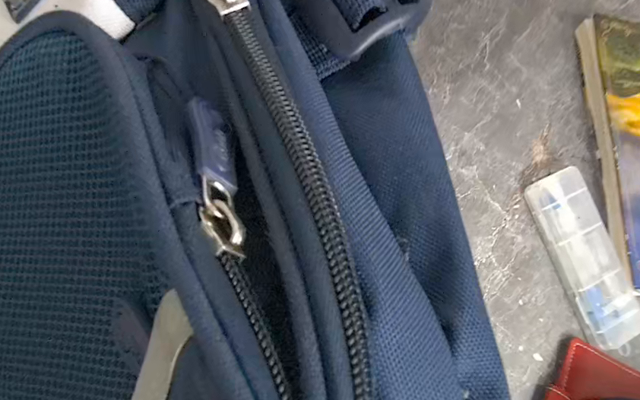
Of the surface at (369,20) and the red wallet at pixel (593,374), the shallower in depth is the surface at (369,20).
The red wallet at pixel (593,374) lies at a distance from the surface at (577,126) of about 7 inches.
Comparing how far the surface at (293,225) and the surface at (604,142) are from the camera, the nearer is the surface at (293,225).
